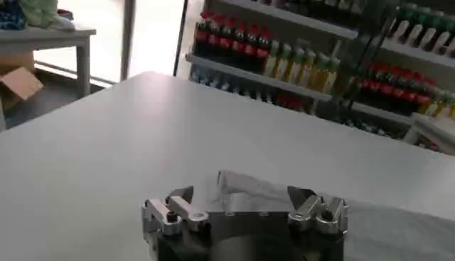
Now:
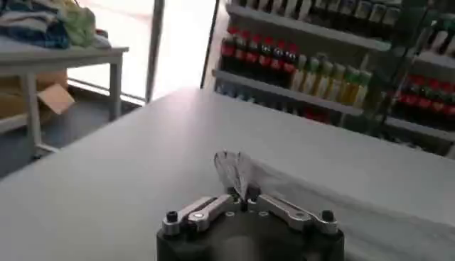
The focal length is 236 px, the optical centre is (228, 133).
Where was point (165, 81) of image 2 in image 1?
[140, 66]
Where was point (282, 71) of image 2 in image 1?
[255, 57]
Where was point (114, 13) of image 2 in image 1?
out of view
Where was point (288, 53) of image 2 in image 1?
[261, 39]
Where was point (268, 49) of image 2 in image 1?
[241, 34]
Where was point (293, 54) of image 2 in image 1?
[266, 40]
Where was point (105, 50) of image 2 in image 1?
[69, 32]
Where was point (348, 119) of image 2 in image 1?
[319, 105]
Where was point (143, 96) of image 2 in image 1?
[117, 81]
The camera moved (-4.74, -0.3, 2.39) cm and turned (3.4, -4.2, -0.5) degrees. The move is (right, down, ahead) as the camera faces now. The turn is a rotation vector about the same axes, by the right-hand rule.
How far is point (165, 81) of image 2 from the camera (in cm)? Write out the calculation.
Same point in image 1: (140, 66)
Lens distortion: small
Without the rotation = (140, 66) rotated by (-3.4, 4.2, 0.5) degrees = (161, 82)
Parallax in x = 161 - 165 = -4 px, too small to triangulate
Depth by eye ≈ 215.6 cm
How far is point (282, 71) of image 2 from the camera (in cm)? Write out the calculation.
Same point in image 1: (255, 57)
Lens distortion: small
Without the rotation = (255, 57) rotated by (-3.4, 4.2, 0.5) degrees = (273, 72)
Parallax in x = 273 - 282 = -9 px, too small to triangulate
Depth by eye ≈ 133.1 cm
